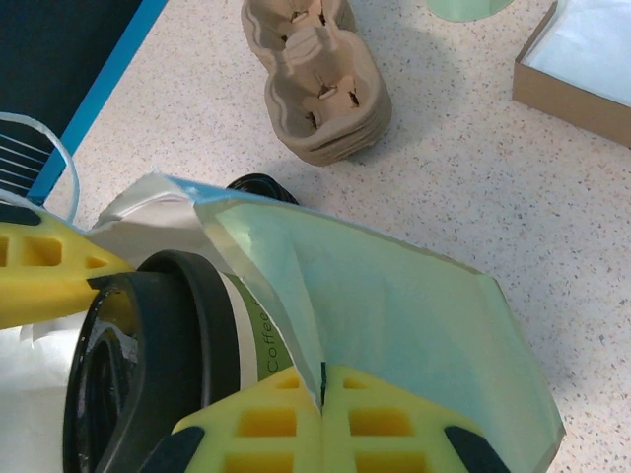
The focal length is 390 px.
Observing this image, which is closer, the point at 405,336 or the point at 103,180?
the point at 405,336

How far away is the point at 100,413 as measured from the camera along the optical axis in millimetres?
119

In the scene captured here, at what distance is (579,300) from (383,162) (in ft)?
0.695

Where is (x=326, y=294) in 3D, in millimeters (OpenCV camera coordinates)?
(3, 14, 103)

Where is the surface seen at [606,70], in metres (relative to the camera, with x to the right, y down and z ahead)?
(0.217, -0.128, 0.286)

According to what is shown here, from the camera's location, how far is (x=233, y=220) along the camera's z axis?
0.093 meters

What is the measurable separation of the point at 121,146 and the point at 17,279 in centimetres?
53.3

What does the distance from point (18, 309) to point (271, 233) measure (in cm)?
9.4

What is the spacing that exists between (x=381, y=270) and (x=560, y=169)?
0.285 m

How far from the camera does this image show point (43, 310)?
0.131 m

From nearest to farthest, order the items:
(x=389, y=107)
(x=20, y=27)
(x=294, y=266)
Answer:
1. (x=294, y=266)
2. (x=389, y=107)
3. (x=20, y=27)

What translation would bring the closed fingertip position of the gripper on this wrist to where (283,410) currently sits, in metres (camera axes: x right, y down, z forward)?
(-0.007, -0.004, -0.023)

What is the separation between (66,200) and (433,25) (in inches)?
23.17

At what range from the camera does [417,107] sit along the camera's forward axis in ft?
1.293

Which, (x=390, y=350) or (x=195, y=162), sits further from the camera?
(x=195, y=162)

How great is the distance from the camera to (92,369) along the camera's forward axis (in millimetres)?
122

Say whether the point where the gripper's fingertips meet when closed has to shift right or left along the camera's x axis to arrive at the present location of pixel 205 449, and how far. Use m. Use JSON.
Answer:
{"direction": "left", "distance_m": 0.018}

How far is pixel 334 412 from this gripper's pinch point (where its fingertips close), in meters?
0.027

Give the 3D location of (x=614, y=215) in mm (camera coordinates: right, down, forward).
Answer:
(238, -20, 305)

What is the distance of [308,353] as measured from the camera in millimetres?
80

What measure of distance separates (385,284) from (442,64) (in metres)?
0.349

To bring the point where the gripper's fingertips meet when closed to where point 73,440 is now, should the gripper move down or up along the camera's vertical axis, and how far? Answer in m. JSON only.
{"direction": "down", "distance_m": 0.026}

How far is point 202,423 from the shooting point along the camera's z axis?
0.064m

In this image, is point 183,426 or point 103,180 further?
point 103,180

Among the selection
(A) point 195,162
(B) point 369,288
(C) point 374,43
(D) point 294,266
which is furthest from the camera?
(A) point 195,162

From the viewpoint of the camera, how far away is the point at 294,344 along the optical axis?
0.260 feet

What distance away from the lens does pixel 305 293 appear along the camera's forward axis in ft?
0.299
